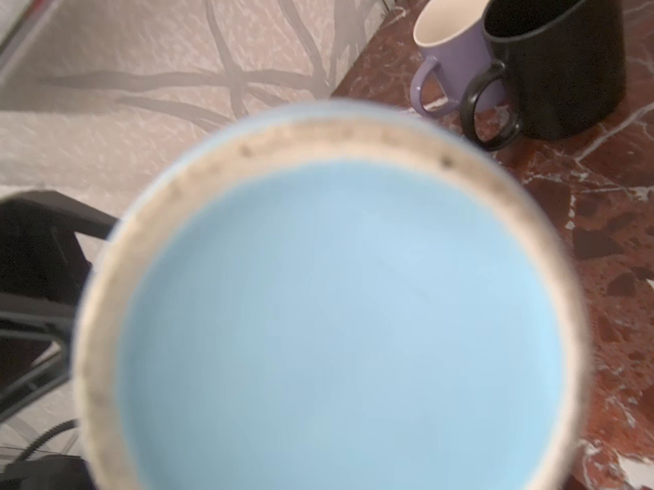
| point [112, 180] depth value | 21.5 in |
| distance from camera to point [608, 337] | 8.0 in |
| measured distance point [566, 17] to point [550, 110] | 2.6 in |
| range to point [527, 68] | 9.8 in |
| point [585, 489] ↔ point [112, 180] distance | 25.2 in |
